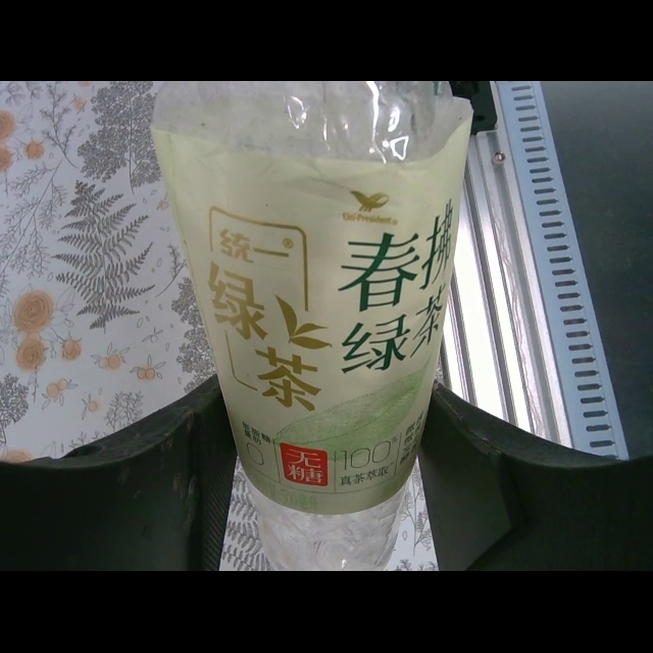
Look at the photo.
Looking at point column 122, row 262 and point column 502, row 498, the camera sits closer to point column 502, row 498.
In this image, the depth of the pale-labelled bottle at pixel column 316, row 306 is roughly 0.070 m.
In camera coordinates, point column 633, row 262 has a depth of 0.343 m.
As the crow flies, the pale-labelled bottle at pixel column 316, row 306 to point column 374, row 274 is 0.011 m.
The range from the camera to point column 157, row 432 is 0.083 m.
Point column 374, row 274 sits 0.067 m from the camera.
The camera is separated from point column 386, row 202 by 0.061 m.
